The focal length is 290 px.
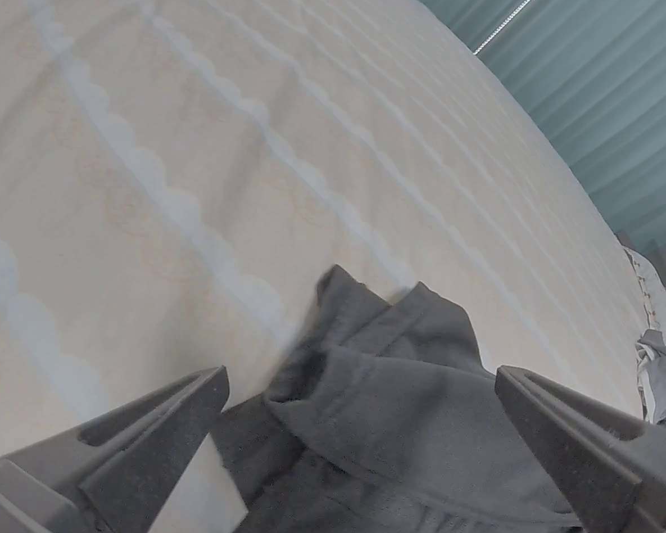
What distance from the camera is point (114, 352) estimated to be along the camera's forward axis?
0.094 meters

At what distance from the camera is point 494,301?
0.748ft

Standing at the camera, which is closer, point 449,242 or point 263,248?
point 263,248

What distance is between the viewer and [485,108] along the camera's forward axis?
51.3cm

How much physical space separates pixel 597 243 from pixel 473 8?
120.5 cm

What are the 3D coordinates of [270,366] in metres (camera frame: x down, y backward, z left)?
(0.043, -0.123, 0.027)

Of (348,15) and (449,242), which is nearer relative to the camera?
(449,242)

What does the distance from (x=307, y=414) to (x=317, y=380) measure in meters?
0.014

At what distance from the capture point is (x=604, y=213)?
47.92 inches

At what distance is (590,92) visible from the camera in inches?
35.38

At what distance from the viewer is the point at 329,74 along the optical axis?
240 mm

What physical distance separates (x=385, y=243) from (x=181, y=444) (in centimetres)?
15.2

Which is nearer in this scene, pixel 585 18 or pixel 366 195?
pixel 366 195

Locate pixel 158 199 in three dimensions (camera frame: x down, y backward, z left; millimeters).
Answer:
(-29, -122, 81)

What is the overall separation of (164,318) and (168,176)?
6.8 centimetres

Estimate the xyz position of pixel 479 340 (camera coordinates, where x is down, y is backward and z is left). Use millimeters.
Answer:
(57, -198, -106)

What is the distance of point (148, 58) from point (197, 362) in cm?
18.4

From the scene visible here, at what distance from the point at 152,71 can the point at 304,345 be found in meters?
0.184

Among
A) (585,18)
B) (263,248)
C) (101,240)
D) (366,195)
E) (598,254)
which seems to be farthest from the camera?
(585,18)

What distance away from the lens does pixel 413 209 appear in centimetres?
21.8

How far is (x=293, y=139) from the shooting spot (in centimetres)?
18.1

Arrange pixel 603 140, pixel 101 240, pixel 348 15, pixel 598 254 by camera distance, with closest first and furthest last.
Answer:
pixel 101 240, pixel 348 15, pixel 598 254, pixel 603 140

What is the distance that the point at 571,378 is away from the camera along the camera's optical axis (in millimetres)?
258
